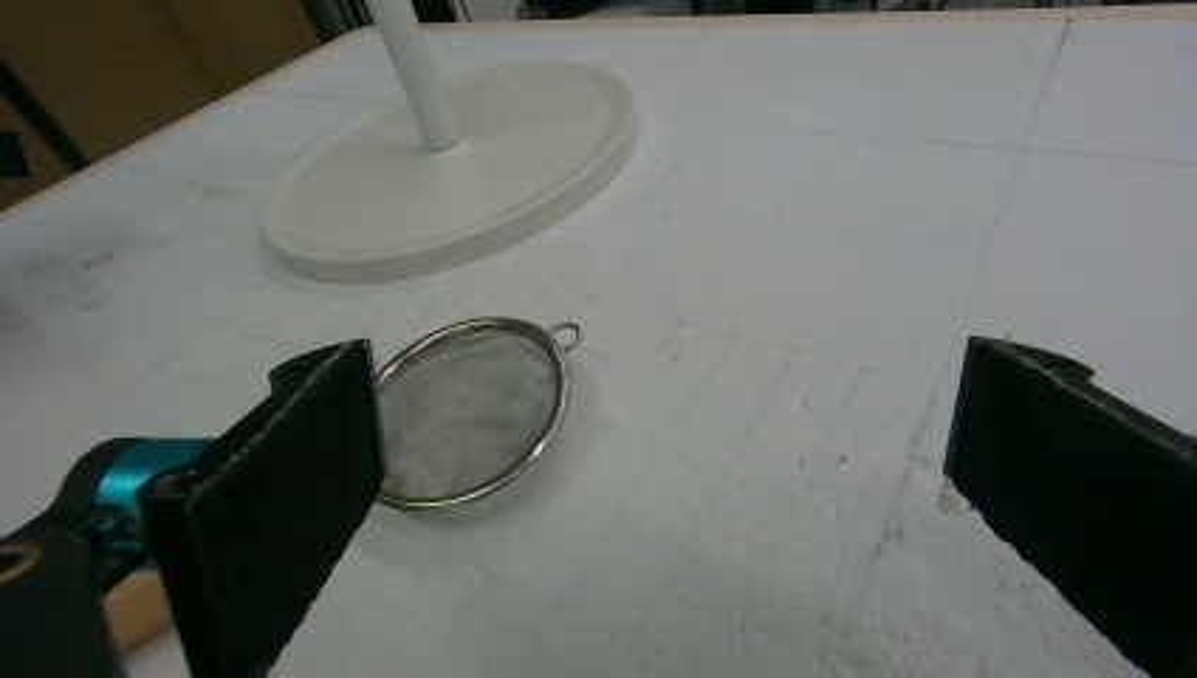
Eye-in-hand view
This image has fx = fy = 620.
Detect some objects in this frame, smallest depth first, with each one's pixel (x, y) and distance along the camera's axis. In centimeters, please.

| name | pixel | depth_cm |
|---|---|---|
| metal mesh strainer | [467, 408] | 19.9 |
| white round stand | [368, 201] | 30.3 |

